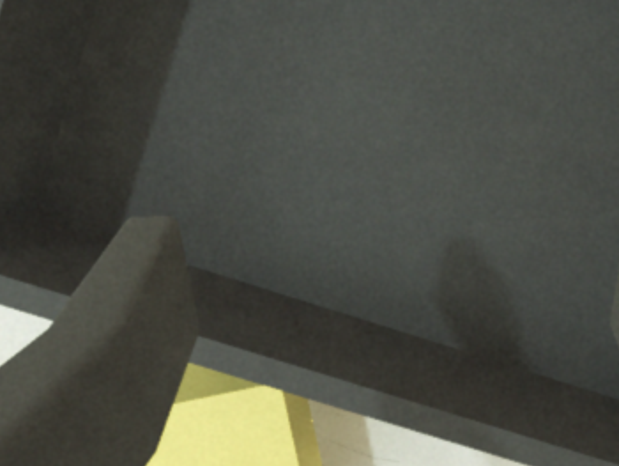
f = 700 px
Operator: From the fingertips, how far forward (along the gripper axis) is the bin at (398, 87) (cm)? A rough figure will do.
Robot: Approximately 12 cm.
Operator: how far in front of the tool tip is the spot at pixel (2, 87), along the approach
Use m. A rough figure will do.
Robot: 0.07 m in the pointing direction.
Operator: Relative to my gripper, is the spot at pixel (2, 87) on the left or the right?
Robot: I'd say left.
